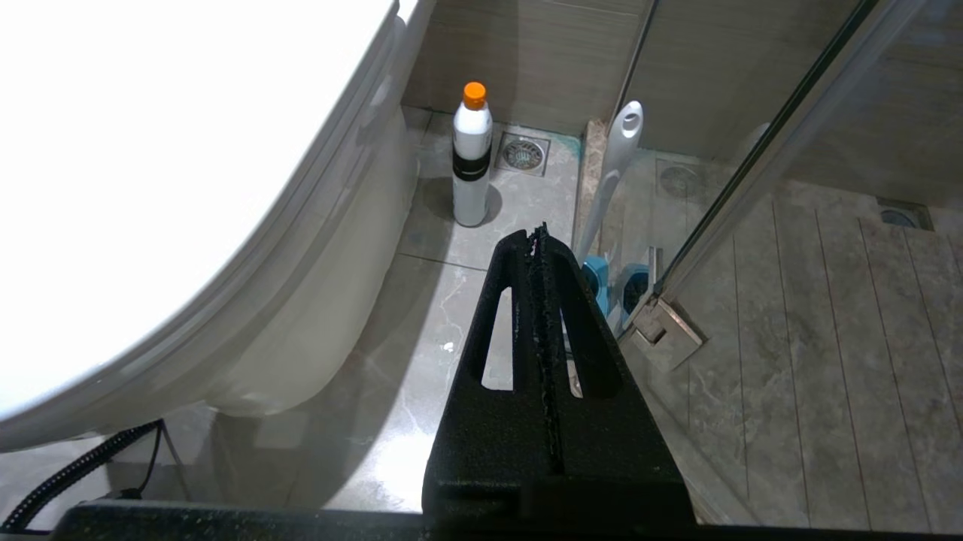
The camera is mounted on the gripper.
Tell me how wide the cleaner is. I need it in inches.

2.3 inches

What is the depth value of the cleaner? I need it in inches.

26.7 inches

